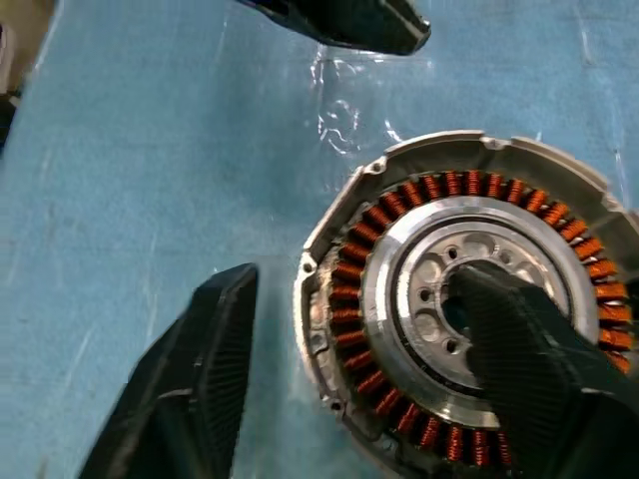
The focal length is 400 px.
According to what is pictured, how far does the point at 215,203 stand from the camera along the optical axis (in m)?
0.145

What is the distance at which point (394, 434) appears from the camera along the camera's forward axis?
0.096 meters

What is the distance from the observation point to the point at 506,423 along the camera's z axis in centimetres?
7.9

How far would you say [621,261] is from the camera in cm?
10.6

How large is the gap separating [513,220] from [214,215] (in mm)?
98

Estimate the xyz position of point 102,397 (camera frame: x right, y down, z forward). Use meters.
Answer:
(-0.068, 0.050, 0.126)

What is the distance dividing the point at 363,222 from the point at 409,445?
60mm

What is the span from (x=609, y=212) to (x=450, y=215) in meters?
0.042

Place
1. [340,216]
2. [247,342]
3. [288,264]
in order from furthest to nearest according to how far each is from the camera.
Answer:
1. [288,264]
2. [340,216]
3. [247,342]

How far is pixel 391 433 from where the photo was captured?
0.096 m

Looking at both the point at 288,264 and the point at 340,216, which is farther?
the point at 288,264

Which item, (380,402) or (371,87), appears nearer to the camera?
(380,402)

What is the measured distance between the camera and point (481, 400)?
96mm

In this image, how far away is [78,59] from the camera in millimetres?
171

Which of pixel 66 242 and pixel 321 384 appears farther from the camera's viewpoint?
pixel 66 242

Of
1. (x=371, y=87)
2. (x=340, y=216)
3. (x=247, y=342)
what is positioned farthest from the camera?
(x=371, y=87)

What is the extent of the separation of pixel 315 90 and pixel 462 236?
8.6 centimetres

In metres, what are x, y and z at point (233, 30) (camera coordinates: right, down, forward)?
(-0.035, -0.091, 0.170)

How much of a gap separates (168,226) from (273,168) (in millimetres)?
44

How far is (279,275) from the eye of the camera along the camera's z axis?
0.135 meters

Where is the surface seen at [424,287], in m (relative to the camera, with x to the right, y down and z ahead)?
(0.030, 0.013, 0.107)

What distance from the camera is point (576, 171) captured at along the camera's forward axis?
110 millimetres

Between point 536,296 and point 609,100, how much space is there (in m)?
0.122
